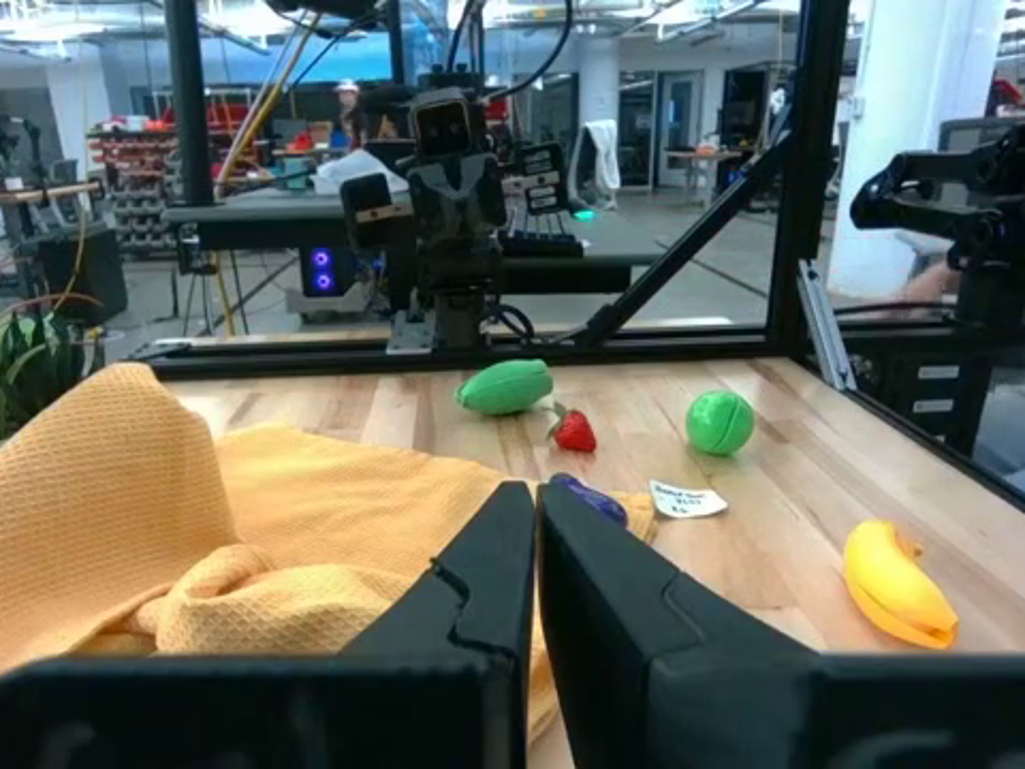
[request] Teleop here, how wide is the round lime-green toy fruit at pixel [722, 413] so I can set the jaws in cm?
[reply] 5.4
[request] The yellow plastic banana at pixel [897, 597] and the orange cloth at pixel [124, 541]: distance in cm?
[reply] 38.9
